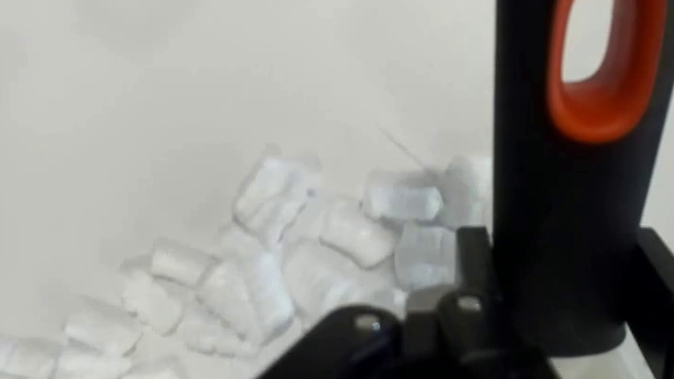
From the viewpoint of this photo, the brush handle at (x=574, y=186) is 128 mm away.
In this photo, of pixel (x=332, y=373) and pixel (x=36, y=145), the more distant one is pixel (x=36, y=145).
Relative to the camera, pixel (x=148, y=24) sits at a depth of 287 mm.
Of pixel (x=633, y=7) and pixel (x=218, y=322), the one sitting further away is pixel (x=218, y=322).
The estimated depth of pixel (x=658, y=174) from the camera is 275 mm.
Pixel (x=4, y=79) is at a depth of 290 mm.
